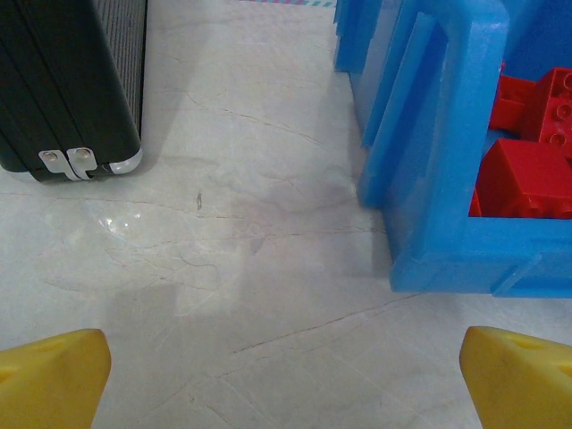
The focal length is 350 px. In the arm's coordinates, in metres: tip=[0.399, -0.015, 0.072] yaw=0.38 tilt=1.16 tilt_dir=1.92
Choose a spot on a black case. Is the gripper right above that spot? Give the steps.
Black case: pixel (72, 54)
Where the gripper would land: (272, 397)
Offset right in the image ~ -0.082 m
Offset up in the image ~ 0.097 m
Image right, in the arm's axes = (cos(yaw), sin(yaw)) = (cos(0.38), sin(0.38)) = (0.929, 0.371)
Image up, in the arm's axes = (-sin(yaw), cos(yaw)) = (-0.371, 0.929)
Move = offset right * image right + offset up * image up = -0.082 * (0.929, 0.371) + 0.097 * (-0.371, 0.929) = (-0.112, 0.060) m
Goal = tip + move = (0.399, -0.015) + (-0.112, 0.060) = (0.287, 0.045) m
Distance to move = sqrt((-0.112)**2 + 0.060**2) = 0.127 m
Lined up (within 0.02 m)? 0.127 >= 0.02, so no
